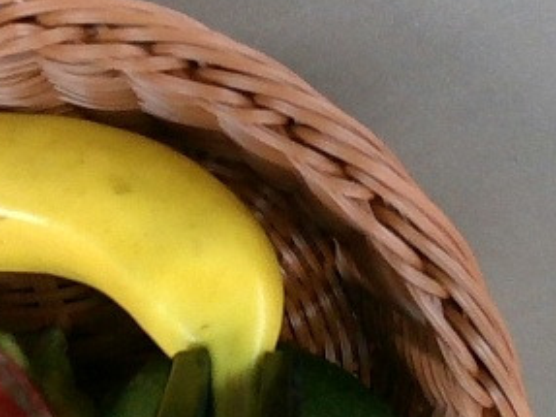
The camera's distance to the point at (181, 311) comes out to 15.7 centimeters.
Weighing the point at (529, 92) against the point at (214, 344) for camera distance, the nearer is the point at (214, 344).
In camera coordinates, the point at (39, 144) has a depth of 16.6 centimeters.
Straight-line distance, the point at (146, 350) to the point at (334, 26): 10.8 centimeters.
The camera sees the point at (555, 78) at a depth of 21.5 centimeters.
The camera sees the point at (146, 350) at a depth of 22.1 centimeters.
